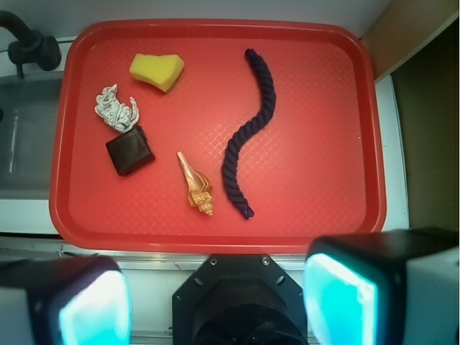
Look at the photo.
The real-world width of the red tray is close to 414 millimetres.
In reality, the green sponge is 37 millimetres wide.
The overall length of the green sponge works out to 58 millimetres.
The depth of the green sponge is 283 millimetres.
